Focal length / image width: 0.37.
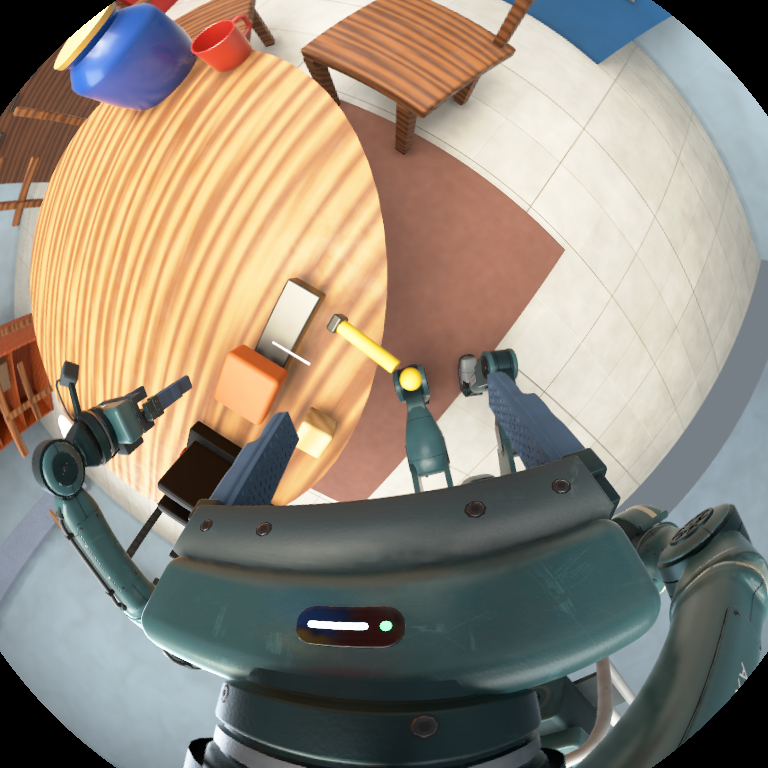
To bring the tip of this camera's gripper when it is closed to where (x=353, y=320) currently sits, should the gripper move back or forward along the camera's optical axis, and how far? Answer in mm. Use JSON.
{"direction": "forward", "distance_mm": 292}

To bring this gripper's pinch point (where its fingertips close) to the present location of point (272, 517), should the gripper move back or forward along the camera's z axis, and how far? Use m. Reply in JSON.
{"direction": "back", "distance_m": 0.089}

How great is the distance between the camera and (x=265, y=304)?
0.43 m

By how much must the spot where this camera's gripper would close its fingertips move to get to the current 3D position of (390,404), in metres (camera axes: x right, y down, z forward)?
(0.030, 0.086, 1.224)

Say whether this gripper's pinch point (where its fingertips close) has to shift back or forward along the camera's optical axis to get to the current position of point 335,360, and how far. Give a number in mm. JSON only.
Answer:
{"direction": "forward", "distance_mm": 320}

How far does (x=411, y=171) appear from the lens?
3.076ft

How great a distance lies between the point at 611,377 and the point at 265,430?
71.68 inches

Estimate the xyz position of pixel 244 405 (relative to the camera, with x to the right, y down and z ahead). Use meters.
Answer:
(-0.206, 0.032, 0.381)

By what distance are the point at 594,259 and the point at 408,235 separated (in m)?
0.95

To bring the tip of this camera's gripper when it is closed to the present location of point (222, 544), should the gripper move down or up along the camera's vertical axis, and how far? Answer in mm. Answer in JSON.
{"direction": "down", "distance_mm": 27}

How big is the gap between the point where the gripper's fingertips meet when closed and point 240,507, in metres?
0.10

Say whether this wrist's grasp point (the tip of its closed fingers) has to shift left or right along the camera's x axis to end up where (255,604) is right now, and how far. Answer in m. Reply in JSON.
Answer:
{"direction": "left", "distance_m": 0.027}

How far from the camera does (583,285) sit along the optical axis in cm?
109.9

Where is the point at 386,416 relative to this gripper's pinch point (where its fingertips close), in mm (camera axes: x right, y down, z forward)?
(11, 149, 1253)

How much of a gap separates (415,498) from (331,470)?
63.21 inches

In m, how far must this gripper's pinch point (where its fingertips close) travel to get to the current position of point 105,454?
0.33

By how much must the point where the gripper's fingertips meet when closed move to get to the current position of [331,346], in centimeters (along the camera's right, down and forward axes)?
(-8.9, -7.6, 31.0)

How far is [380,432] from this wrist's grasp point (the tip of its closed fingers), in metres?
1.31

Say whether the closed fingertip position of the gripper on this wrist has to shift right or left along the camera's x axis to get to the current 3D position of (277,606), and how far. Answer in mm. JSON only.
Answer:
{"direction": "left", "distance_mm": 22}

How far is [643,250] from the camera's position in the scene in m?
0.97
